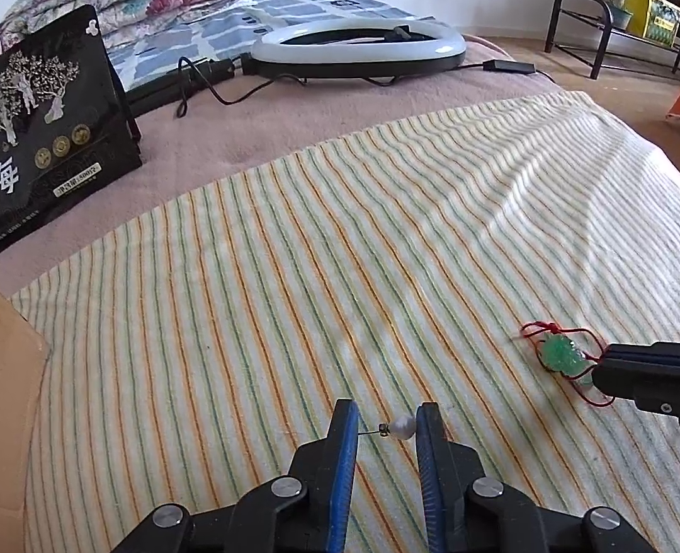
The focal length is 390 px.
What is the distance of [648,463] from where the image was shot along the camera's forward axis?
115 mm

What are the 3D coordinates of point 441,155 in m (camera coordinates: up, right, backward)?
(0.084, 0.067, -0.251)

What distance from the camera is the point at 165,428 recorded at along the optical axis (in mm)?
144

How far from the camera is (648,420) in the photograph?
0.418 ft

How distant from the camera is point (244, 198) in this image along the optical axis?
236mm

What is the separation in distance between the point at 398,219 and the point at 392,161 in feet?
0.197

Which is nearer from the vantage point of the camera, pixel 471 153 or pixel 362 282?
pixel 362 282

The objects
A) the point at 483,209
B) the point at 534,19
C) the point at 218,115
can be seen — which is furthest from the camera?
the point at 534,19

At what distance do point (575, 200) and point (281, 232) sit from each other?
0.617ft

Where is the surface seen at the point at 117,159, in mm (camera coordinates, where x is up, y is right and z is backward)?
(99, -184, -271)

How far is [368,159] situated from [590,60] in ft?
6.166

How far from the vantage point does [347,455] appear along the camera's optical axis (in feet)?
0.293

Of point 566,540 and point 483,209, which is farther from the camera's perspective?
point 483,209

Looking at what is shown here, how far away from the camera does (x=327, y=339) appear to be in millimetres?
168

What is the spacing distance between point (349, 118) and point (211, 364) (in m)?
0.225

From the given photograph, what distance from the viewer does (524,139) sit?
0.853 ft

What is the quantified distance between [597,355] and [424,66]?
0.311m

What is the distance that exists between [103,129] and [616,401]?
374 mm

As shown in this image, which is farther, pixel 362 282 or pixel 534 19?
pixel 534 19

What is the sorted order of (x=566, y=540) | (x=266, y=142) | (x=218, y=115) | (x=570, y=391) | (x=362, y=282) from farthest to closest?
(x=218, y=115) > (x=266, y=142) > (x=362, y=282) > (x=570, y=391) > (x=566, y=540)

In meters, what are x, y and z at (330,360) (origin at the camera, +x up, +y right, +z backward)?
(-0.035, -0.004, -0.160)

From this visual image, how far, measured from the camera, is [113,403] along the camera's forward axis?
0.152 metres

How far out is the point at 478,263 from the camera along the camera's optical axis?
0.189 m
